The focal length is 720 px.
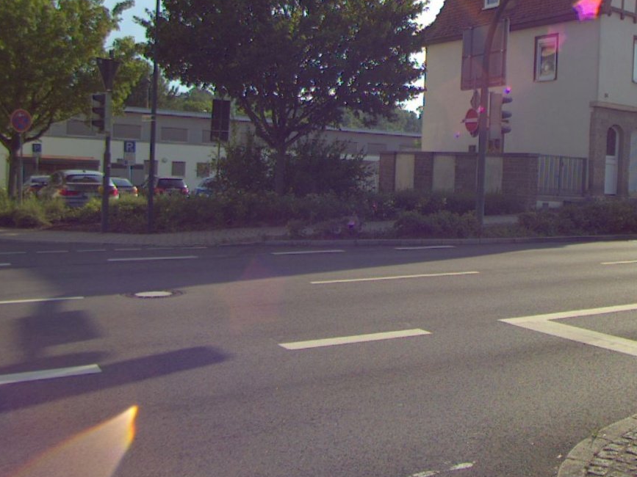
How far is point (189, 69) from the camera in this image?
758 inches

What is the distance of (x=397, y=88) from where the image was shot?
20.7 m

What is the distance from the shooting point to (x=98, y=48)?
21.8m

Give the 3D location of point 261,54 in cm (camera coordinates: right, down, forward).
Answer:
(-136, -432, 1762)

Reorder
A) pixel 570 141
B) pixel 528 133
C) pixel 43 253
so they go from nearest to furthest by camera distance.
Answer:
pixel 43 253 → pixel 570 141 → pixel 528 133

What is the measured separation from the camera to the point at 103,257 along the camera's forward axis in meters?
12.2

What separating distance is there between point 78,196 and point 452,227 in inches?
460

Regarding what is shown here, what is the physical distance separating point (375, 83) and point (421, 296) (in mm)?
14080

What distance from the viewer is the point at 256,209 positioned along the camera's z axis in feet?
73.3

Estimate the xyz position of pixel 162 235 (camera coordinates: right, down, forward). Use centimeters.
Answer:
(-334, -7, 1631)

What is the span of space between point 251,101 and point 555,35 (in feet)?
34.9

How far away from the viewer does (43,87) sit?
73.7ft

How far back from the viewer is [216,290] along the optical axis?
9207 millimetres

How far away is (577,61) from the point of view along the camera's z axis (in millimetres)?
23262

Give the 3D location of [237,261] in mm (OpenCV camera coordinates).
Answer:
(-1259, 342, 11877)

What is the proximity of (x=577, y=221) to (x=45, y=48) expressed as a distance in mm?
15112

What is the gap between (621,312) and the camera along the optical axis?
7.62 metres

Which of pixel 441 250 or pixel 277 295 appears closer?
pixel 277 295

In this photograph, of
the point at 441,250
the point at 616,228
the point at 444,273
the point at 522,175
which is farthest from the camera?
the point at 522,175

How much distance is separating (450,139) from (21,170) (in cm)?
2197

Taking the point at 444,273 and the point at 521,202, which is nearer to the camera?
the point at 444,273

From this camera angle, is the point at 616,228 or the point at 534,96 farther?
the point at 534,96

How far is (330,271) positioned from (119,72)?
13.3 meters
